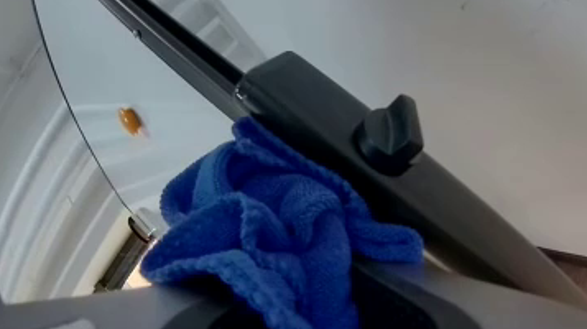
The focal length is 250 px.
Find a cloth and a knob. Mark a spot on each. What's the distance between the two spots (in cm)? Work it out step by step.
Cloth: pixel (278, 236), depth: about 8.5 cm
Knob: pixel (388, 135), depth: about 9.9 cm
Gap in the image plane: about 5.6 cm
Depth gap = 9.9 - 8.5 = 1.4 cm
Total distance = sqrt(gap in the image plane^2 + depth gap^2) = sqrt(5.6^2 + 1.4^2) = 5.8 cm
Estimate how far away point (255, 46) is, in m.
1.24
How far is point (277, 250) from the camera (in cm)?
8.4
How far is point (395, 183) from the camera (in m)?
0.10
